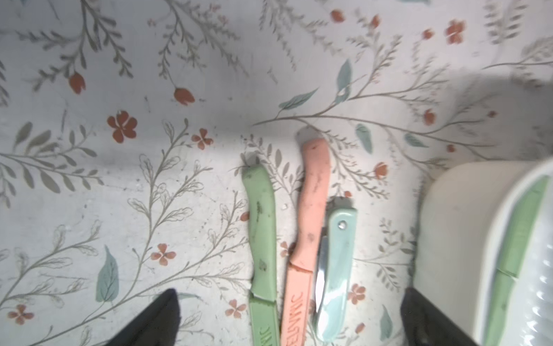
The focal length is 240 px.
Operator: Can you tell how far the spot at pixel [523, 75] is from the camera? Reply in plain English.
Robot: Estimated at 17.6 cm.
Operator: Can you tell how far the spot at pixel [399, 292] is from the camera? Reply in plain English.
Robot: Estimated at 19.0 cm.
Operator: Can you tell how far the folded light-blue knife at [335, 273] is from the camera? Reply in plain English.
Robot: Estimated at 16.9 cm.
